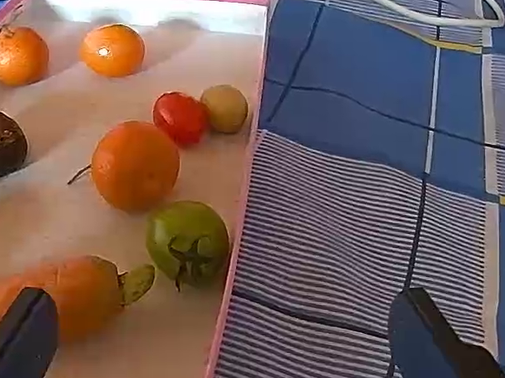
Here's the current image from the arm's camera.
Input: In the image, should the red tomato located at (179,112) move up or down to reach the green tomato located at (188,244)?
Output: down
Input: Can you tell me if the green tomato located at (188,244) is narrow enough for a gripper that opens to 0.76 inches?
Output: no
Input: Which way, up or down in the image, would the green tomato located at (188,244) have to slide to end up at the big orange located at (137,161)?
Output: up
